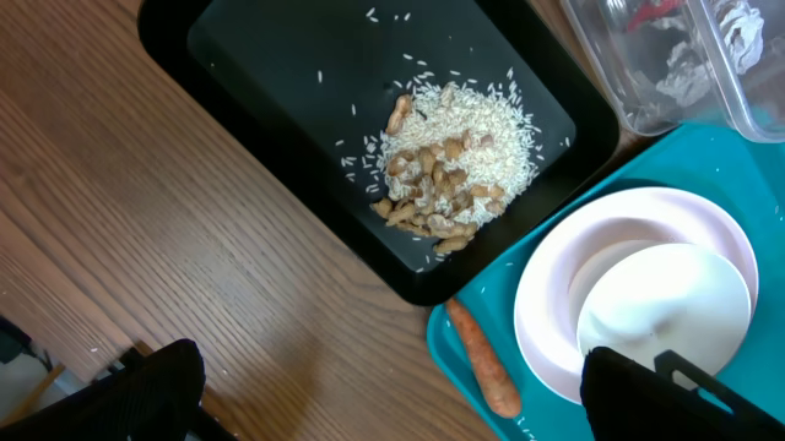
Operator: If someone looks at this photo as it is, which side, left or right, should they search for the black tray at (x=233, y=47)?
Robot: Left
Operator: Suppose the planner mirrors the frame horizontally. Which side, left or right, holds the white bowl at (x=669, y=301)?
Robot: Left
